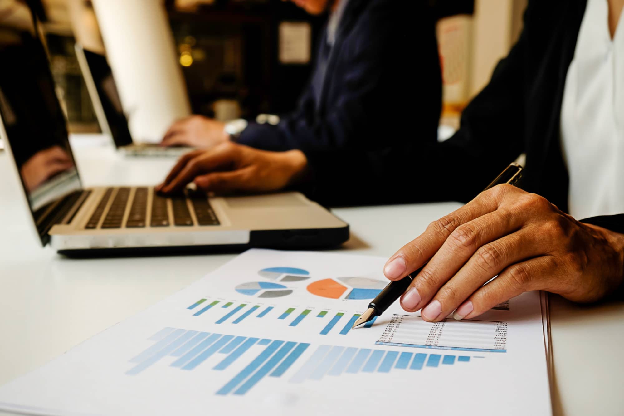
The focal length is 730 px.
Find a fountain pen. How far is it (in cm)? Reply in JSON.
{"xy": [407, 280], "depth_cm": 41.6}
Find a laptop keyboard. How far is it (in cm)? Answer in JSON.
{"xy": [153, 210], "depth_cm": 57.9}
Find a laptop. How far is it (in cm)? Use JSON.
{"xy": [114, 108], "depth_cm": 123.6}
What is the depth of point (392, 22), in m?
0.875
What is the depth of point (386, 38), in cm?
87.0
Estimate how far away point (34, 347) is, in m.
0.387
